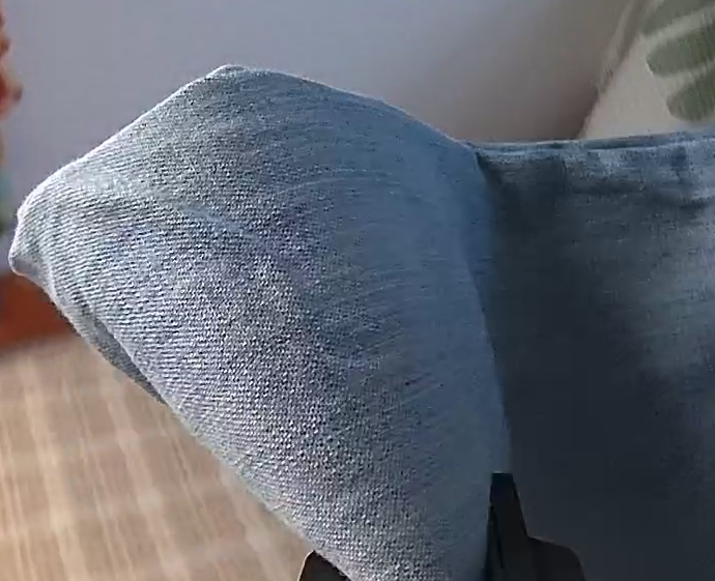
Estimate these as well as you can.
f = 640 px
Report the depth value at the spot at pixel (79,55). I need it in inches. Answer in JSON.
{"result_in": 12.3}

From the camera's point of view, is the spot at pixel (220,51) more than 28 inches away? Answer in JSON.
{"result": false}

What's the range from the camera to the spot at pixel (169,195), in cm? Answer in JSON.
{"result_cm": 9.1}

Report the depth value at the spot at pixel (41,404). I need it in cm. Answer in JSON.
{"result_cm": 34.2}

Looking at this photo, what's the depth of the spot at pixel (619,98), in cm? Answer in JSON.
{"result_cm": 42.9}

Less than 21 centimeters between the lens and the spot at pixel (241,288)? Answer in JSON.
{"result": true}

